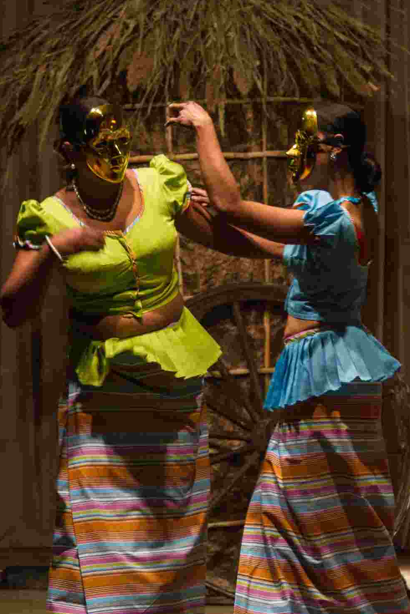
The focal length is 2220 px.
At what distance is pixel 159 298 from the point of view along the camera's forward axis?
17.4 feet

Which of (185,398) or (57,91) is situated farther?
(57,91)

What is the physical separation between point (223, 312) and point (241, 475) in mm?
586

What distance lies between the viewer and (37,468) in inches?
379

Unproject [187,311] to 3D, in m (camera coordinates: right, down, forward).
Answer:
(-0.04, 0.01, 5.58)

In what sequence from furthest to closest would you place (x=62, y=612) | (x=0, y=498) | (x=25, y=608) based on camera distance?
(x=0, y=498)
(x=25, y=608)
(x=62, y=612)

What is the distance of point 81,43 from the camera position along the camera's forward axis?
7770mm

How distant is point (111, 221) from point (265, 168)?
8.52 ft

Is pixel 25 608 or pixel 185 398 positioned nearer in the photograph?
pixel 185 398

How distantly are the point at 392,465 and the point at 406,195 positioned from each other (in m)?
1.13

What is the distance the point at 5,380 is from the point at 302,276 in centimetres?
412

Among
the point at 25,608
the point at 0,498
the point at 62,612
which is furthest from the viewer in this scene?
the point at 0,498

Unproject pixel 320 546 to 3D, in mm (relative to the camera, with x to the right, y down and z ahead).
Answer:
(291, 605, 5604)

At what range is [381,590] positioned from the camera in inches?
222

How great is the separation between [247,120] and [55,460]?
229 centimetres

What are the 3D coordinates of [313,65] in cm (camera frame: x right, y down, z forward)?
(38, -84, 775)

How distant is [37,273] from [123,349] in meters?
0.28

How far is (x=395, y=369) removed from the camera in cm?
580

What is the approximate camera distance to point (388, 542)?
18.7ft

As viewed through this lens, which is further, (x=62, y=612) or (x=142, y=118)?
(x=142, y=118)

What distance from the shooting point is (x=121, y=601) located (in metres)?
5.13

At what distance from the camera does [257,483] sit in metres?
5.87

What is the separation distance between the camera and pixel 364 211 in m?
5.77
